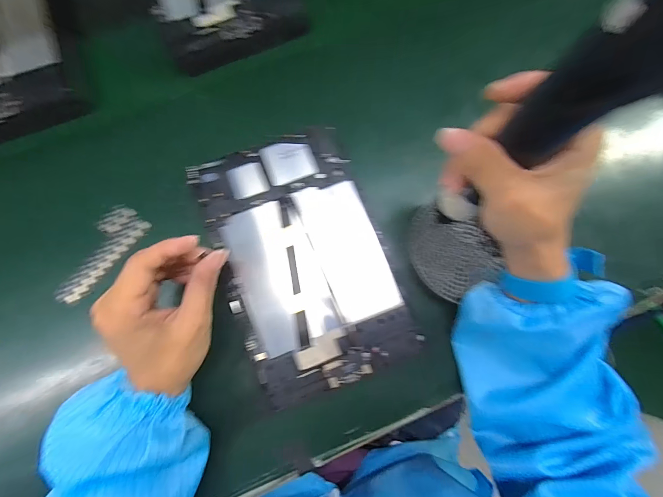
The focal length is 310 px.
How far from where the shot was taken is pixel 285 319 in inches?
11.22

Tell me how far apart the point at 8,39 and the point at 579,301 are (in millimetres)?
586

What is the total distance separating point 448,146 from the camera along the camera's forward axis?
19.3 centimetres

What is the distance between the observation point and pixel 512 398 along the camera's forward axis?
25.6 centimetres

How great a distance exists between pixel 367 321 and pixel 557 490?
0.593ft

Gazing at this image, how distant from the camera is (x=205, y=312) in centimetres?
23.2

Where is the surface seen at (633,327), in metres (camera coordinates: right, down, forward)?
(0.457, 0.119, 0.473)

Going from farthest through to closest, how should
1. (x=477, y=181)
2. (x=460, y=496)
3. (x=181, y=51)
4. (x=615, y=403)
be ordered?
(x=181, y=51)
(x=460, y=496)
(x=615, y=403)
(x=477, y=181)

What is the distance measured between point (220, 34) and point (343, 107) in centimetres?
14.7

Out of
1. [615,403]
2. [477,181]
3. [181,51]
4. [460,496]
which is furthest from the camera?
[181,51]

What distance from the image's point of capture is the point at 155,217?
312 millimetres

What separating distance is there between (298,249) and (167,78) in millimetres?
238

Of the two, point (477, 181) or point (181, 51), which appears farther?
point (181, 51)

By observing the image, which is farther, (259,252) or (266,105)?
(266,105)

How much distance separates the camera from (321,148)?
1.020 ft

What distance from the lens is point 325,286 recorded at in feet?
0.954

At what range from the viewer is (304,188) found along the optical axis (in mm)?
305

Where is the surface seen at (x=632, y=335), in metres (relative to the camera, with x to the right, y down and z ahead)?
(0.461, 0.134, 0.479)

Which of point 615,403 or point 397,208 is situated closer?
point 615,403

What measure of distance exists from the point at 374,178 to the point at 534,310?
0.199 metres

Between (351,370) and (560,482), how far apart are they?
0.171 metres

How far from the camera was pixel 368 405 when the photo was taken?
0.925 ft

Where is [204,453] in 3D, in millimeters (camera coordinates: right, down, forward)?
(-101, 164, 250)
